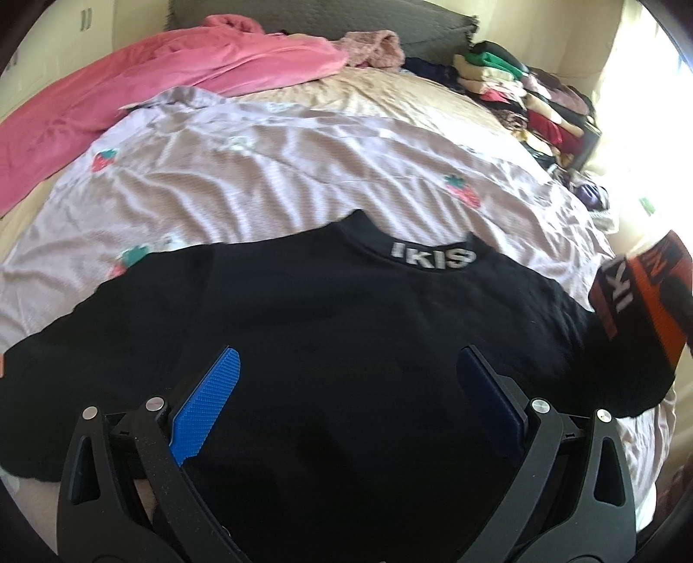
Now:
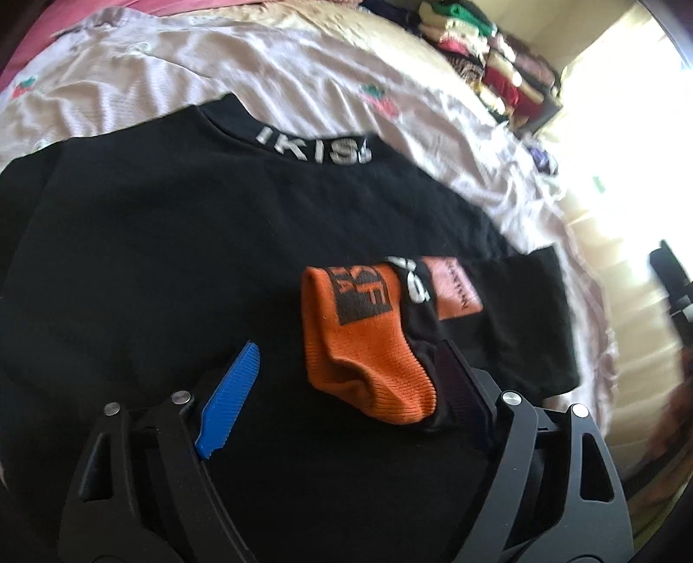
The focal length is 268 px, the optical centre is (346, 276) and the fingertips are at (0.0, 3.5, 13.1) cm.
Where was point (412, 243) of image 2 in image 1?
[510, 325]
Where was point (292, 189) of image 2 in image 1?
[427, 297]
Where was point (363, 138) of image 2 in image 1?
[466, 242]
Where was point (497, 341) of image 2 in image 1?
[577, 395]
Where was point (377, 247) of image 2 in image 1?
[488, 332]
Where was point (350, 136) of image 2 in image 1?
[457, 241]
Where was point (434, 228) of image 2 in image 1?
[524, 309]
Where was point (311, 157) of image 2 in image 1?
[434, 265]
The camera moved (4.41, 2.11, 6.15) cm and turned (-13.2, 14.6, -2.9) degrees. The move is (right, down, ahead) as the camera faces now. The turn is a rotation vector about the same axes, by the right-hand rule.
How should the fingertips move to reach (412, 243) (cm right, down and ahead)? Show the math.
Match in image 1: (510, 325)
Lens distortion: too large to triangulate
Estimated depth ≈ 18.0 cm
Right of the camera ≈ 4.6 cm
Down from the camera ≈ -2.3 cm
Offset = (right, down, depth) - fingertips = (4.6, -2.3, 18.0) - (0.0, 3.5, 13.1) = (4.6, -5.8, 4.9) cm
If I closed now, would that point be between the fingertips? no
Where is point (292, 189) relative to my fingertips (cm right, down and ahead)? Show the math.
Match in image 1: (427, 297)
Lens distortion: too large to triangulate
Estimated depth ≈ 15.3 cm
Right of the camera ≈ -3.3 cm
Down from the camera ≈ -5.2 cm
Offset = (right, down, depth) - fingertips = (-3.3, -5.2, 15.3) - (0.0, 3.5, 13.1) = (-3.3, -8.7, 2.2) cm
If I closed now, would that point be between the fingertips? no
